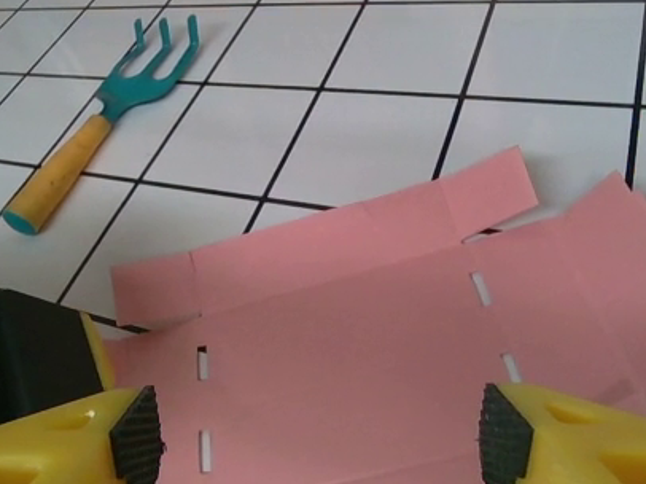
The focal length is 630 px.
> Move the garden fork located at (x=101, y=126), not the camera: which way, horizontally, gets it centred in the image?
right
> If the gripper moves right, does it get farther from the paper box located at (x=401, y=327)?
no
> From the garden fork located at (x=101, y=126), which vertical direction in the image leads to the paper box located at (x=401, y=327)? Say up or down.
down
> hey, quick one: if someone slid the paper box located at (x=401, y=327) over to the garden fork located at (x=101, y=126), would it be getting closer to the camera or farther from it?
farther
